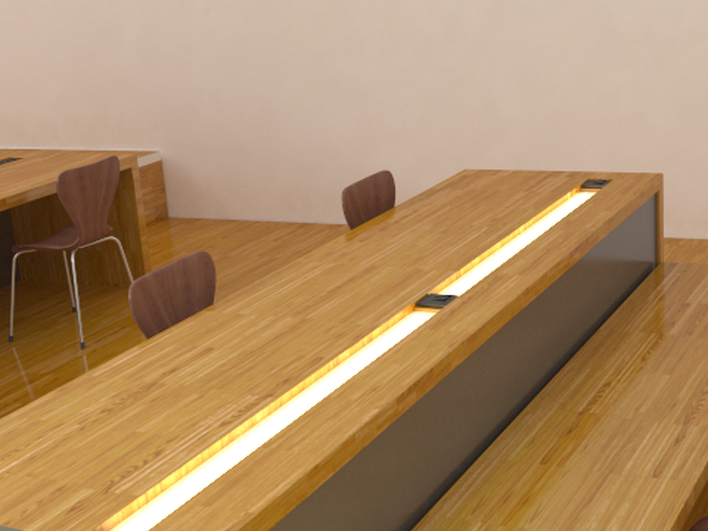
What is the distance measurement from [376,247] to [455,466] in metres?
1.04

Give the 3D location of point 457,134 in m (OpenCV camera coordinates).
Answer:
(0.52, -0.64, 6.48)

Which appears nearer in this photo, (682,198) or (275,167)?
(682,198)

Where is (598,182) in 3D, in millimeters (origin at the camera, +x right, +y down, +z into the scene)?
(858, -292, 4579)

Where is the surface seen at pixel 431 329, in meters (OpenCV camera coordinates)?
(0.18, 0.15, 3.09)

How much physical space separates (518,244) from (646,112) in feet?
7.81

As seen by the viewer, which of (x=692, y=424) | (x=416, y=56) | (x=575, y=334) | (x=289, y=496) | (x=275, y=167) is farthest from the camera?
(x=275, y=167)

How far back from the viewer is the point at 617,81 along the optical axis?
19.8ft

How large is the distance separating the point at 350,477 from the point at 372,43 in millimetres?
4300

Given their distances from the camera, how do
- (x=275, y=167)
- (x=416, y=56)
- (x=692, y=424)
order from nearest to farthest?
1. (x=692, y=424)
2. (x=416, y=56)
3. (x=275, y=167)

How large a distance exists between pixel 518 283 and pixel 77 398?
1204 millimetres

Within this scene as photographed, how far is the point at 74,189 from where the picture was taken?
16.7ft

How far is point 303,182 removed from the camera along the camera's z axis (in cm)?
695

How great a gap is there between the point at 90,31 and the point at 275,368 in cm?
481

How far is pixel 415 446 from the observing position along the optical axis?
281 cm

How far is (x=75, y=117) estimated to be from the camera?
7.51 meters

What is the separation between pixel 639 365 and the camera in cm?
365

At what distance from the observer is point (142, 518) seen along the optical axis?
2.27 metres

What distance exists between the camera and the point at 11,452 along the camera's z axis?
8.39 ft

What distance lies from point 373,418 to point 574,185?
2.16 meters

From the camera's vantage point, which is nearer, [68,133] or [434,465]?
[434,465]

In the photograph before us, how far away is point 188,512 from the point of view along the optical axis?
223 cm

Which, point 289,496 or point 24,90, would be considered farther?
point 24,90
